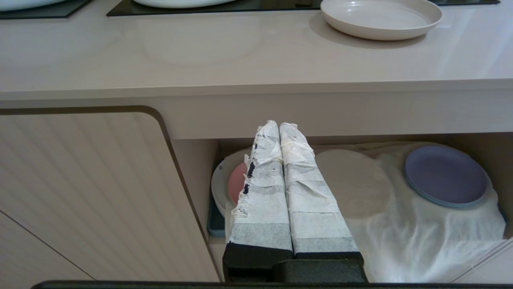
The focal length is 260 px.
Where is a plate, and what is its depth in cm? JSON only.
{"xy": [371, 19], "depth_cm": 49.2}
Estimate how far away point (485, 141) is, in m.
0.74
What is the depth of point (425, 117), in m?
0.40
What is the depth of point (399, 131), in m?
0.42
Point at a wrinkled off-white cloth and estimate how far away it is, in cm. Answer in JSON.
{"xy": [423, 239], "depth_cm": 68.6}
